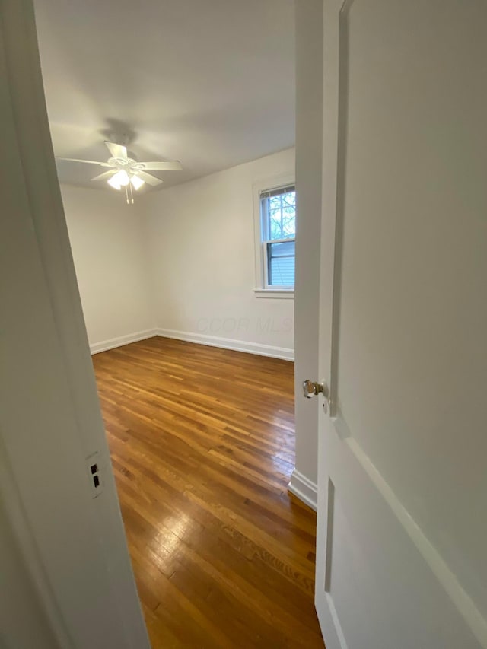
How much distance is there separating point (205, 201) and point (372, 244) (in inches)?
153

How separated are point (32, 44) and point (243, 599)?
5.89 ft

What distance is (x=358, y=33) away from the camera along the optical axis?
0.51 metres

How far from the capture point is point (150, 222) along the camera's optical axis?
15.4 feet

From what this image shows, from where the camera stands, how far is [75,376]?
500 mm

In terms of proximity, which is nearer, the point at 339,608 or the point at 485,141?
the point at 485,141

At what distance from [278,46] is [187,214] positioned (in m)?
2.81

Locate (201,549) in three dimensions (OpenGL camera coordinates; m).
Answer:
(-0.21, -1.13, -1.31)

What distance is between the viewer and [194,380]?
3.19 metres

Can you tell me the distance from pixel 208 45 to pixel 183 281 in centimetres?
326

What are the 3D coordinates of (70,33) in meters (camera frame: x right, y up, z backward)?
(-0.93, 1.57, -1.40)

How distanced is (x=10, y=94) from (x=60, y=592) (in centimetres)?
86

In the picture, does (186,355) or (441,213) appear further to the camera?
(186,355)

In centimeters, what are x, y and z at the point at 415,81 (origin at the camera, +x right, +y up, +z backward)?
(24, 34, -36)

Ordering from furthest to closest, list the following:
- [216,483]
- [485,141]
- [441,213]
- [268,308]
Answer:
[268,308] > [216,483] > [441,213] > [485,141]

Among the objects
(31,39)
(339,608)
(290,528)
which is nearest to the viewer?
(31,39)

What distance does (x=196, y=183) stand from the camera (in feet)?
12.8

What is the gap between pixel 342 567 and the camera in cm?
76

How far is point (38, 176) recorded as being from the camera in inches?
16.8

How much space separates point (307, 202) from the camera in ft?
3.70

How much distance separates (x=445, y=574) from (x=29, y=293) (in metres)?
0.73

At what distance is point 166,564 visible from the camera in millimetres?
1252
